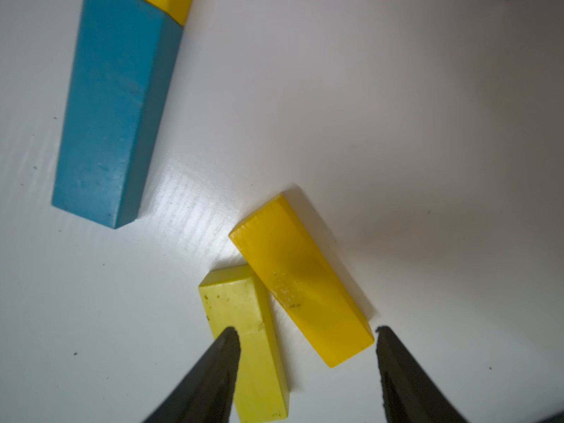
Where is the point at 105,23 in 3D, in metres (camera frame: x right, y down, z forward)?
(-0.067, -0.067, 0.097)

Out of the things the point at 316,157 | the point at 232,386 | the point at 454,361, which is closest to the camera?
the point at 232,386

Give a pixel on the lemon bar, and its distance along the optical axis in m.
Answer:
[242,311], 0.124 m

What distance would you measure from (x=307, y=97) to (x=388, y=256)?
8.9 cm

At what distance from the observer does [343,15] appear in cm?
10.0

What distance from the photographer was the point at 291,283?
0.12m

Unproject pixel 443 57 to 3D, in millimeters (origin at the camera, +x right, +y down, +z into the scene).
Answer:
(74, -66, 102)

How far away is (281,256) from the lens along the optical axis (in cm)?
11.6

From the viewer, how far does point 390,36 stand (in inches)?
3.96

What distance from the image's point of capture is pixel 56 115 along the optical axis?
0.386ft

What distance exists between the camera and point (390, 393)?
82mm

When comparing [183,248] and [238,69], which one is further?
[183,248]

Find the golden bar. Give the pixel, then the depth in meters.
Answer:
[302, 288], 0.121 meters

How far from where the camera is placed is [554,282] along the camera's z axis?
12.7cm

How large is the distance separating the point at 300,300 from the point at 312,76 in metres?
0.10

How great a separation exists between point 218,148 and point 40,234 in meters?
0.10

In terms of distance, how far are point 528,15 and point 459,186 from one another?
7.6 centimetres

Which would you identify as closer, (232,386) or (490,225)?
(232,386)

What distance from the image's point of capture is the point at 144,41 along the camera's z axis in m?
0.10
